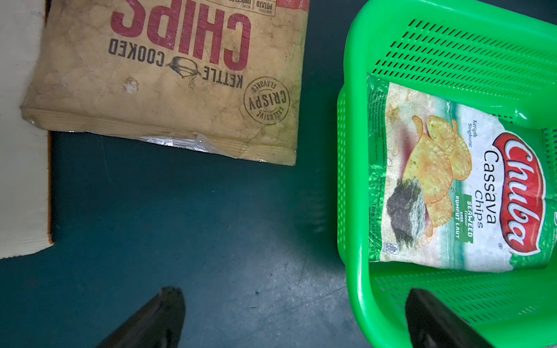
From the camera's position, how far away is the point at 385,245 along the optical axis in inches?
9.40

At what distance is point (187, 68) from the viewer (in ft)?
0.693

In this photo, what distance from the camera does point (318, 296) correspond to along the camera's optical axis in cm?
24.0

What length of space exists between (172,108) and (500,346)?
0.309 meters

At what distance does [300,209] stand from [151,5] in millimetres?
215

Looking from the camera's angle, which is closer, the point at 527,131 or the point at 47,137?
the point at 47,137

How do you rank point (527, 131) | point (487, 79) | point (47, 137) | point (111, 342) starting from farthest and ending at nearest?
point (527, 131)
point (487, 79)
point (47, 137)
point (111, 342)

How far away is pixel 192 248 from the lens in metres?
0.218

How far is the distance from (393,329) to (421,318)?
8.4 cm

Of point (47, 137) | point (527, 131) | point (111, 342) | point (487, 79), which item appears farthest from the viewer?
point (527, 131)

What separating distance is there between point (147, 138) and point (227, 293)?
14.5 cm

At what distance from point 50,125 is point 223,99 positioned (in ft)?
0.426

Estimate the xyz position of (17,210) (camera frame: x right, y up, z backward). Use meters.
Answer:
(-0.190, -0.025, -0.189)

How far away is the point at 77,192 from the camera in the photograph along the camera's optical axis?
0.202m

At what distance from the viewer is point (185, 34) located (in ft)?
0.697

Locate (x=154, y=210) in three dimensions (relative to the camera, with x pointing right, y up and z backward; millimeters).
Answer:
(-105, -29, -213)

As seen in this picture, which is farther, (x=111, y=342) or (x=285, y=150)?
(x=285, y=150)

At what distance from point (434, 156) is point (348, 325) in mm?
196

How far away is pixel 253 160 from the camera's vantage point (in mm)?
226

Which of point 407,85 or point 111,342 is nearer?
point 111,342

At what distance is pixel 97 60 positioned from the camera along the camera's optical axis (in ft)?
0.644

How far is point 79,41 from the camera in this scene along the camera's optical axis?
195mm

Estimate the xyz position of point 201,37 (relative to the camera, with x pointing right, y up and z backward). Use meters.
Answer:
(-0.068, 0.115, -0.216)
